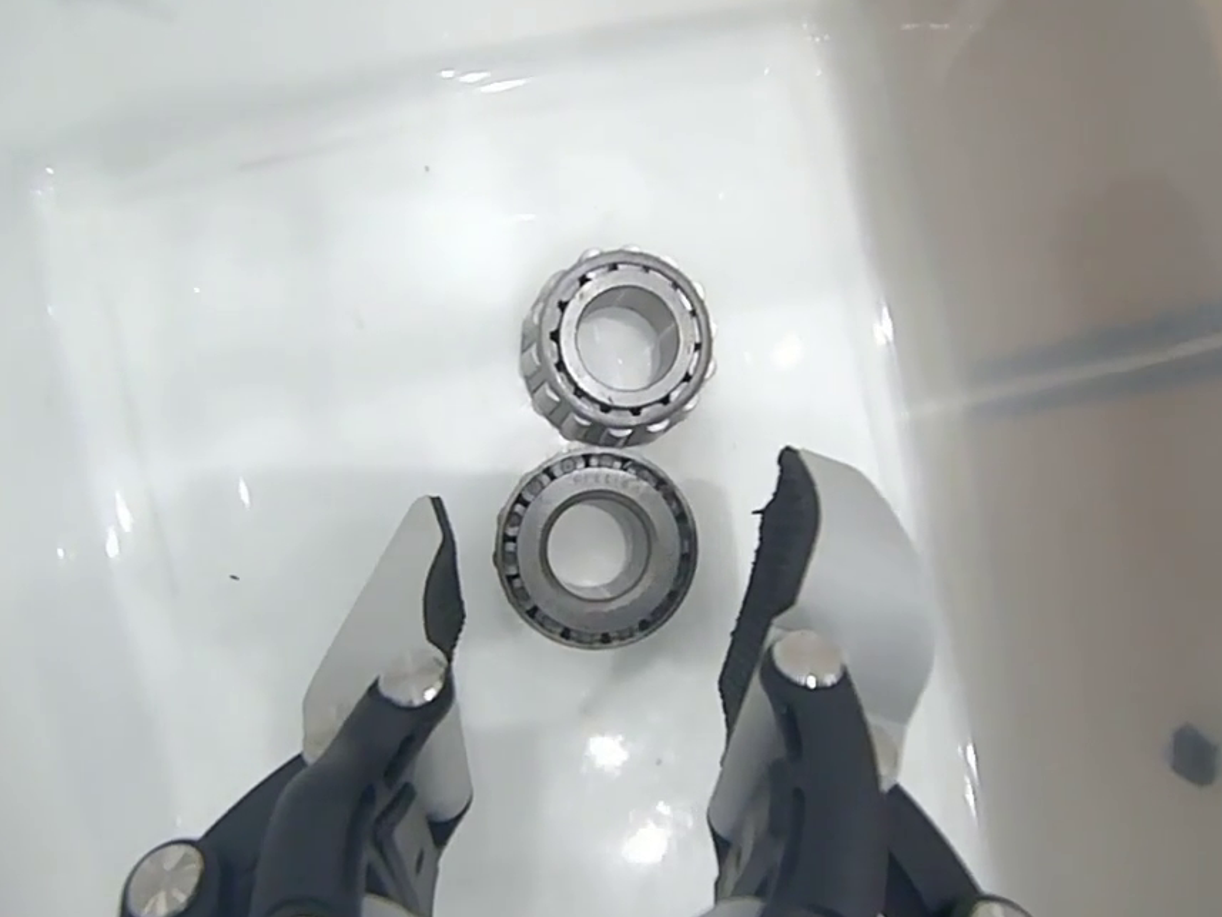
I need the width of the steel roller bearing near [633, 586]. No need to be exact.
~4 centimeters.

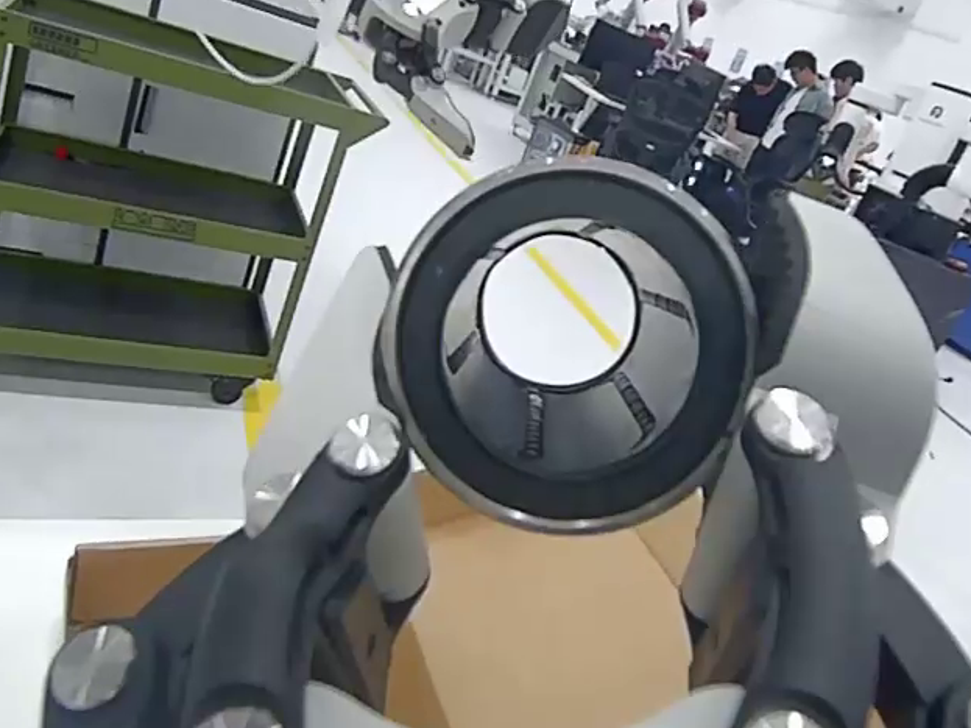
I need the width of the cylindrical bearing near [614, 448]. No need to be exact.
~5 centimeters.

